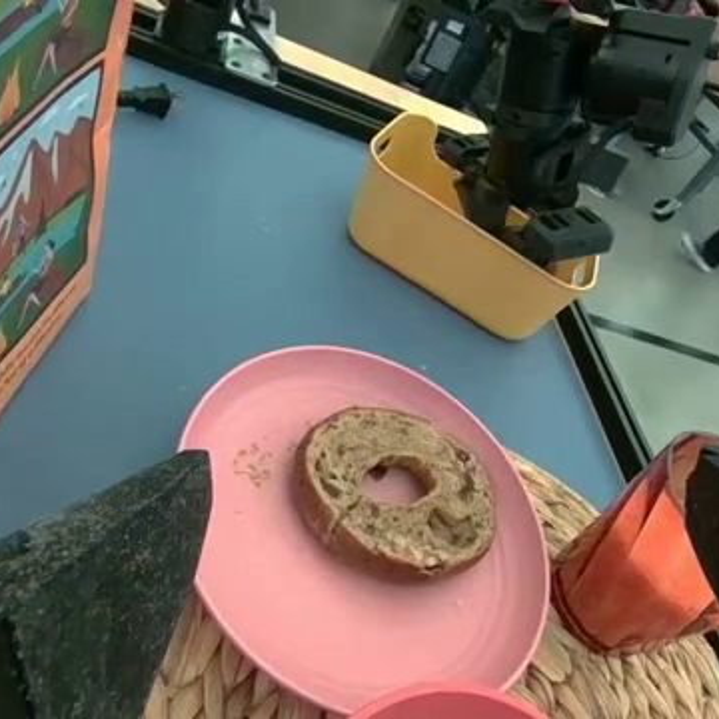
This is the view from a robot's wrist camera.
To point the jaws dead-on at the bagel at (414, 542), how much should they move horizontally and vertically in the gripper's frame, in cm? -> Shift 0.6 cm to the right and 13.0 cm down.
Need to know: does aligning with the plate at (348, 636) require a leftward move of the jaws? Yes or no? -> yes
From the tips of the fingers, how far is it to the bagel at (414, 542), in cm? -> Roughly 20.5 cm.
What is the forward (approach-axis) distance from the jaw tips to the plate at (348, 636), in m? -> 0.124 m along the approach axis.
